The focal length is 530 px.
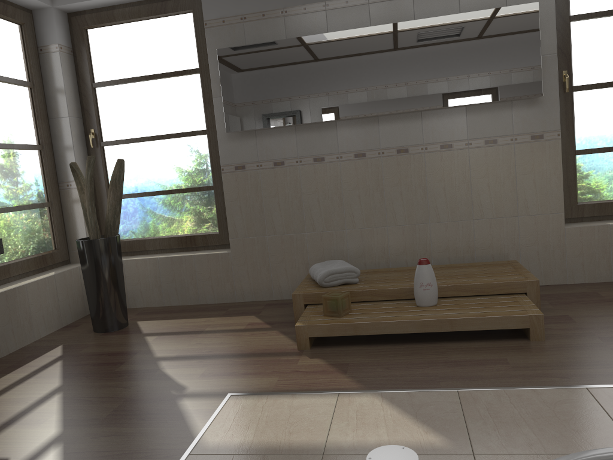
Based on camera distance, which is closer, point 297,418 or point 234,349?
point 297,418

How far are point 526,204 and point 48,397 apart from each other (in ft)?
10.4

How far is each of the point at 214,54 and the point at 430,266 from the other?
2.25 meters

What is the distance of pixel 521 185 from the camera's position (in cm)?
368

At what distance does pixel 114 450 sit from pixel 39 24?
3.51 m

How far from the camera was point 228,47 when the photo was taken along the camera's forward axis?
3911mm

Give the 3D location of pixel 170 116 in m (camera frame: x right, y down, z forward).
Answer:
(-1.09, -0.91, 4.25)

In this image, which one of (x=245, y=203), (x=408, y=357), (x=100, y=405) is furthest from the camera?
(x=245, y=203)

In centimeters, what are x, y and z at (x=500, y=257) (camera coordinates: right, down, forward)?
(138, 19, 377)

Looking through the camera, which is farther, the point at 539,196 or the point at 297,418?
the point at 539,196

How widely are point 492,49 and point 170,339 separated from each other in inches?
111

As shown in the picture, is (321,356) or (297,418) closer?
(297,418)

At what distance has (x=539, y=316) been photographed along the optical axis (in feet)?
8.76

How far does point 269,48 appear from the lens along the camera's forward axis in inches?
149

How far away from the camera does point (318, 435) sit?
1960mm

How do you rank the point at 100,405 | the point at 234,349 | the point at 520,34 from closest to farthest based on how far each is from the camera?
1. the point at 100,405
2. the point at 234,349
3. the point at 520,34

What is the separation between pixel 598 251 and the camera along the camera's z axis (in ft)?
12.0

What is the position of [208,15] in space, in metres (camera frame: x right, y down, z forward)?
(-0.72, -1.58, 3.91)

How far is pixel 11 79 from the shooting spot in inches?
151

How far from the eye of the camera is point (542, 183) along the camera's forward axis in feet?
12.0

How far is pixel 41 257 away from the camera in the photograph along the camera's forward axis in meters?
3.99

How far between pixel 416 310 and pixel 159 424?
1.49 m

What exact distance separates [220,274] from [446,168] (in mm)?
1876
